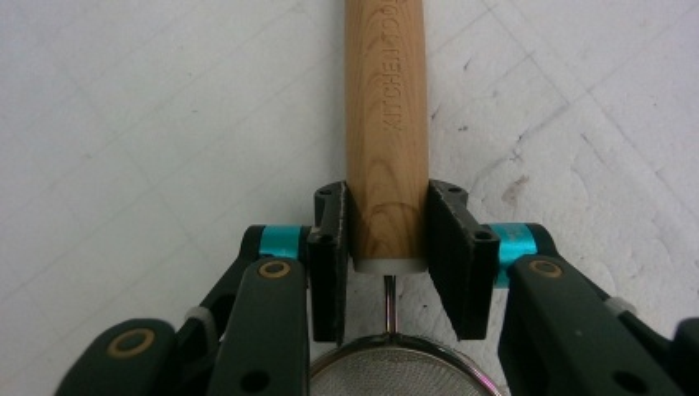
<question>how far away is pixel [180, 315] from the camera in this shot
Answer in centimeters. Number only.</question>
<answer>10.6</answer>
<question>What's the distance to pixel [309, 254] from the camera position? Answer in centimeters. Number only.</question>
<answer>6.9</answer>
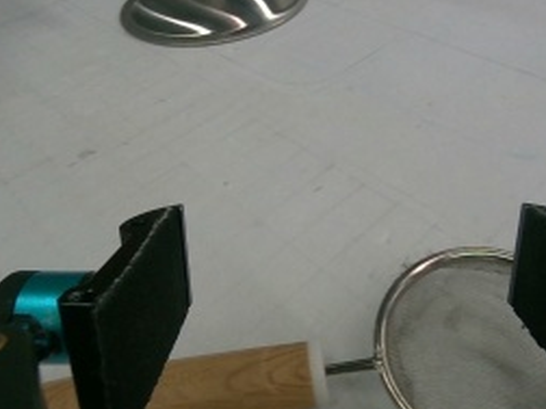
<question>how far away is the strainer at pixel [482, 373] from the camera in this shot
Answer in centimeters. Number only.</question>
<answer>14.8</answer>
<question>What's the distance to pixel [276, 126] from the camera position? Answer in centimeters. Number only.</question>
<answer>25.5</answer>
